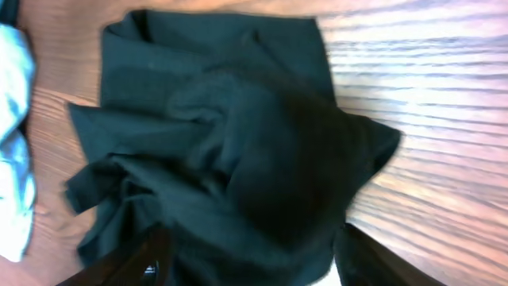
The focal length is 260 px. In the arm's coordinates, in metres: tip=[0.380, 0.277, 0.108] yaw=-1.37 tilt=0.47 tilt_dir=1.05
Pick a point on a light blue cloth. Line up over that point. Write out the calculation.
Light blue cloth: pixel (17, 63)
Going straight down, the gripper lands at: (305, 167)
Error right in the picture ~ -0.349 m
Error up in the picture ~ 0.100 m
Picture right, in the arm's axes = (cos(yaw), sin(yaw)) = (cos(-1.37), sin(-1.37)) = (0.199, -0.980)
Picture up, in the arm's axes = (-sin(yaw), cos(yaw)) = (0.980, 0.199)
Move = error right * picture right + error up * picture up = -0.349 * (0.199, -0.980) + 0.100 * (0.980, 0.199) = (0.029, 0.362) m
Target = tip + move = (0.380, 0.277) + (0.029, 0.362) = (0.409, 0.639) m
Length of the move = sqrt(0.029**2 + 0.362**2) = 0.363 m
Lined up to begin with (within 0.02 m)? 0.363 >= 0.02, so no
